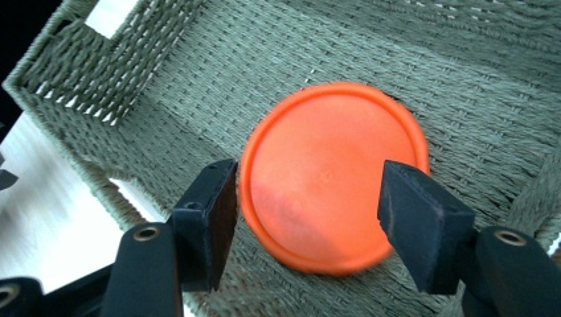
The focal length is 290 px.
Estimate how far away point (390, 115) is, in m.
0.215
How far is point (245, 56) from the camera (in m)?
0.310
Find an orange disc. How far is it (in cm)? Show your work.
Position in the image: (334, 175)
Edge pixels: (286, 265), (372, 87)
Span in the image = sqrt((372 - 286)^2 + (265 - 87)^2) = 198 px
Physical span: about 15.0 cm
Depth = focal length * physical span / span in the image = 290 * 15.0 / 198 = 22.0 cm
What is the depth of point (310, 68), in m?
0.275
